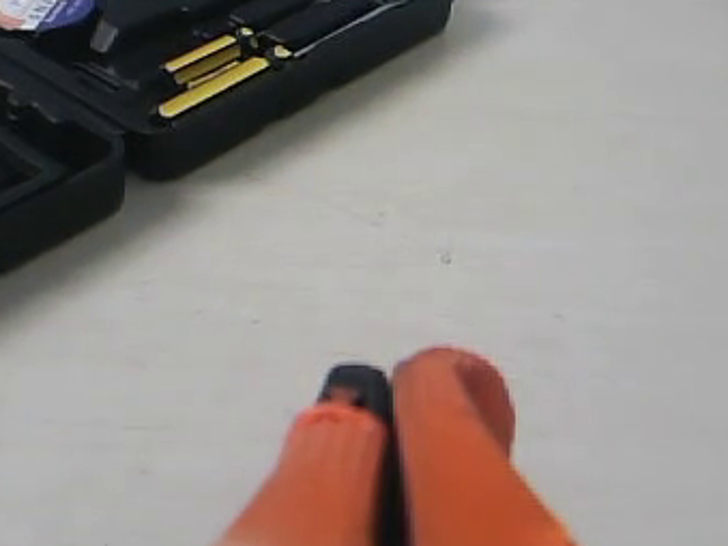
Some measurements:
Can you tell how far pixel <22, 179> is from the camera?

~41 centimeters

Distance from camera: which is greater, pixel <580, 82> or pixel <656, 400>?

Pixel <580, 82>

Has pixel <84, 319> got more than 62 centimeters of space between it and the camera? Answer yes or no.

No

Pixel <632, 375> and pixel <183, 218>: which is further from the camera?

Pixel <183, 218>

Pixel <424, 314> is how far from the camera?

~38 centimeters

